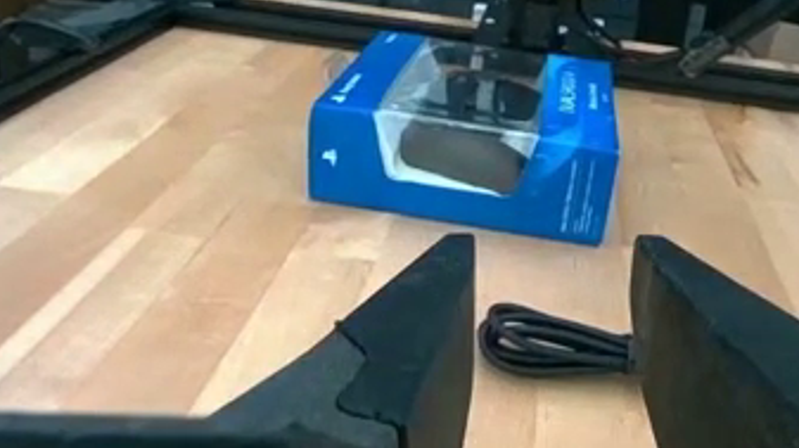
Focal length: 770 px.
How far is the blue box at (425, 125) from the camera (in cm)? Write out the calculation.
True size ≈ 17.9 cm
Edge pixels: (314, 108), (616, 156)
Apparent size = √((616 - 314)² + (156 - 108)²) = 306 px
Depth = focal length × true size / apparent size = 770 × 17.9 / 306 = 45.0 cm
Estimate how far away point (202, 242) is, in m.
0.42
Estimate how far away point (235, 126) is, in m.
0.57
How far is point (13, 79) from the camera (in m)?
0.57
